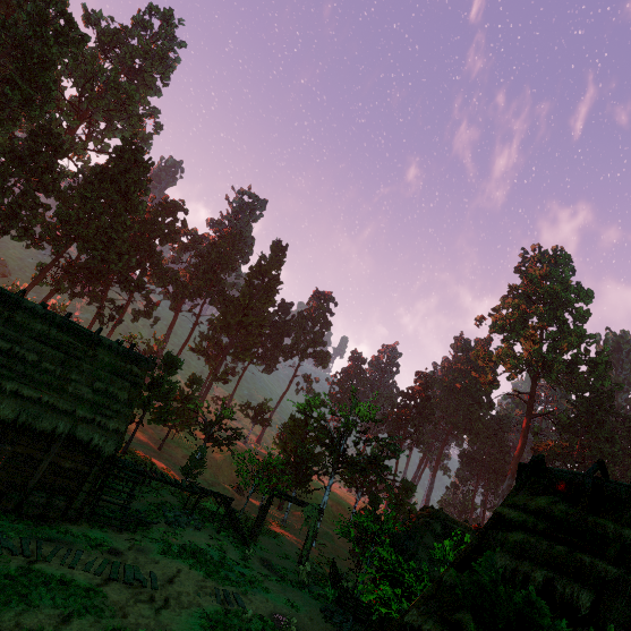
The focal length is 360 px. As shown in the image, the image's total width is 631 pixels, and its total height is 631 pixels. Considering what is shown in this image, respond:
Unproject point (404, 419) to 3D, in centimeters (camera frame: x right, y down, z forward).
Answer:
(1448, 1683, 5844)

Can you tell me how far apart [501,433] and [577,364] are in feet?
60.1

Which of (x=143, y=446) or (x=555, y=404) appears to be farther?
(x=555, y=404)

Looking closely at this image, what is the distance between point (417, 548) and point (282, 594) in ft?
24.3

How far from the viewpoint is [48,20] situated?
39.7m

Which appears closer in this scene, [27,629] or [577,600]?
[577,600]

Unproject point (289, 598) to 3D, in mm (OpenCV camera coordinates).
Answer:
(-1234, 13525, 17345)

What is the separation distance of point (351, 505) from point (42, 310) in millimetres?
46662

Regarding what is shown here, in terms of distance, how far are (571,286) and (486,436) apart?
2886cm

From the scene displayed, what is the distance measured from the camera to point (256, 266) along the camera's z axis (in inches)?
2428

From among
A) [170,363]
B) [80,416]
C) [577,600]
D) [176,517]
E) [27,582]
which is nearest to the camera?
[577,600]

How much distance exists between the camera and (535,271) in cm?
6329

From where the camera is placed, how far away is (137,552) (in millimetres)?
15439

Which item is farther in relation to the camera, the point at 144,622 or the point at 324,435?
the point at 324,435

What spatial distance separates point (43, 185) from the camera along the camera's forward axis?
38.7 metres

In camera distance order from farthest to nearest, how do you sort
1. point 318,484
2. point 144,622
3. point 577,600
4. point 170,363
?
1. point 318,484
2. point 170,363
3. point 144,622
4. point 577,600

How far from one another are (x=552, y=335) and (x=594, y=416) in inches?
487

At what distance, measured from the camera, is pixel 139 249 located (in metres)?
48.5

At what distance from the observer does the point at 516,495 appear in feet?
27.7

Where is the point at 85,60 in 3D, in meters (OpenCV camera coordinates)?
(-33.04, -36.65, 52.35)

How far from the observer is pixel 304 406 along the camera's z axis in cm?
3684

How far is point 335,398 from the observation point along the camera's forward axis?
2768 inches

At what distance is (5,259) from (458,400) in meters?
85.1
